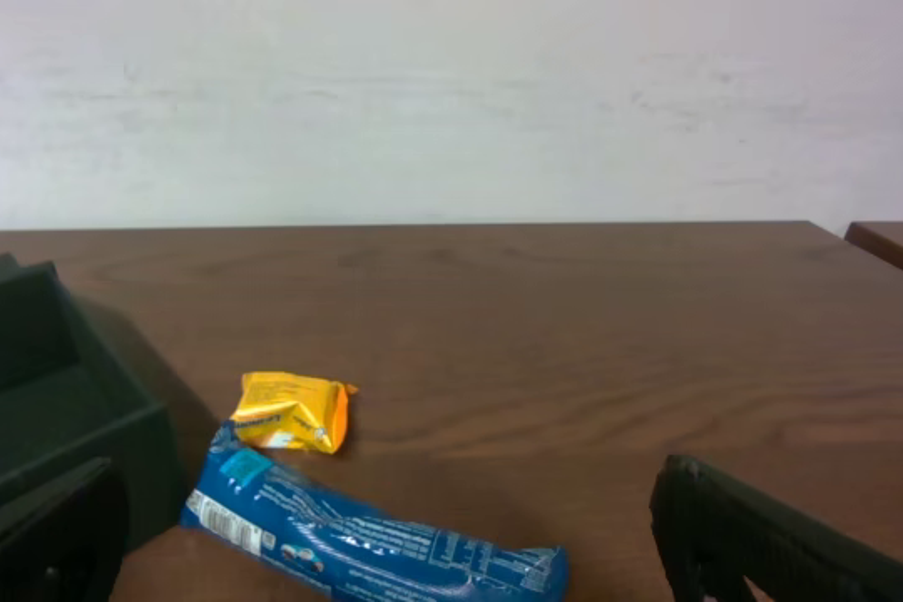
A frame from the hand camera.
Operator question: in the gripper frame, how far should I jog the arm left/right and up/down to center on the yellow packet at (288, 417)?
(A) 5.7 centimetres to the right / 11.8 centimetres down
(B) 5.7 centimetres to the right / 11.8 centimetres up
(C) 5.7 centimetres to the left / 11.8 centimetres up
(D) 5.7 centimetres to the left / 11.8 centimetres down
D
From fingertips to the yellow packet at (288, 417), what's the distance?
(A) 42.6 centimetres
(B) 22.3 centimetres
B
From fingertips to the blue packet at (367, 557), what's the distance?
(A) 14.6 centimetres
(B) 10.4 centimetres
A
